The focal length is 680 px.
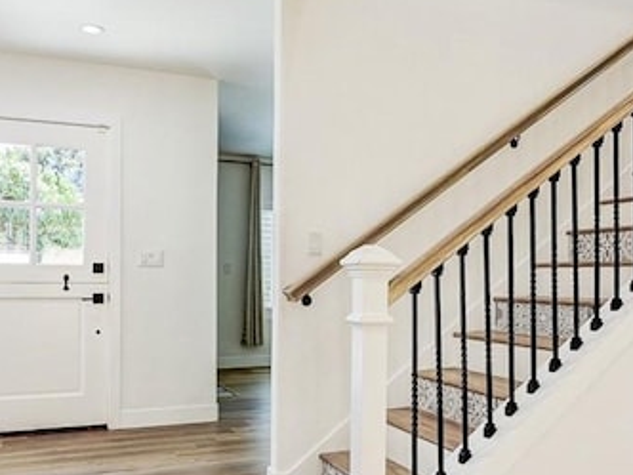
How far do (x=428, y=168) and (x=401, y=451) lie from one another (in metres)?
1.40

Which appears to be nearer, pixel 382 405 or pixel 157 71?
pixel 382 405

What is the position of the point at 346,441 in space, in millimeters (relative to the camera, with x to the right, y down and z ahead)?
(148, 994, 3299)

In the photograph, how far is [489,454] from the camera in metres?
2.32

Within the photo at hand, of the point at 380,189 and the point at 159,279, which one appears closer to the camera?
the point at 380,189

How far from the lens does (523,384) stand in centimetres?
271

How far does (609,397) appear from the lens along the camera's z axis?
249cm

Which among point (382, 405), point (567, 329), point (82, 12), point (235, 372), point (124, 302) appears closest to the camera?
point (382, 405)

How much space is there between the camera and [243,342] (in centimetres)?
788

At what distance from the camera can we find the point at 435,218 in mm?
3520

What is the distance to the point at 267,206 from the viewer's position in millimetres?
8175

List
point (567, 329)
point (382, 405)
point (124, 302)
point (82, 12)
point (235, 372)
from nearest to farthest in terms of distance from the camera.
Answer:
point (382, 405)
point (567, 329)
point (82, 12)
point (124, 302)
point (235, 372)

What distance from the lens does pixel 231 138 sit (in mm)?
7202

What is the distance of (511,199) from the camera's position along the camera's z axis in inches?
95.6

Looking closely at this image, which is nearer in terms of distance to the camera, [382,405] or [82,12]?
[382,405]

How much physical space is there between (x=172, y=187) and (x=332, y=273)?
206cm

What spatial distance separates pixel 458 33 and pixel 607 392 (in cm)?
203

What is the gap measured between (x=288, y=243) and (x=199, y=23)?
1452mm

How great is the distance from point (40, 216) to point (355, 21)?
249 centimetres

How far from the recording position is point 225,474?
11.5ft

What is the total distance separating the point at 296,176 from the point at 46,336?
2303mm

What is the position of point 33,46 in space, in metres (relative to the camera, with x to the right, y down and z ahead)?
(-1.72, -1.16, 4.36)

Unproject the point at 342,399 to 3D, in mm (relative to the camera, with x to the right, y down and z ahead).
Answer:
(129, 786, 3293)
